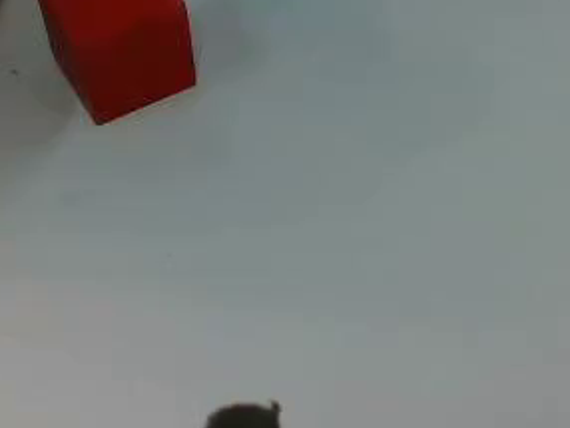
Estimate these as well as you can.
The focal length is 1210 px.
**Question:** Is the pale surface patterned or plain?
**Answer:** Mostly plain, with soft shading

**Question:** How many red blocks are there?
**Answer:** There is one red block.

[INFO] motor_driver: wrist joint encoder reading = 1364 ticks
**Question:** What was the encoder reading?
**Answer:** 1364 ticks

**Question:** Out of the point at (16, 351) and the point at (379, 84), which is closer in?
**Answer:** the point at (16, 351)

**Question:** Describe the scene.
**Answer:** A plain, pale grey-white surface fills most of the view. A red block is partly cut off at the top left, and a dark, blurry object pokes in at the bottom edge.

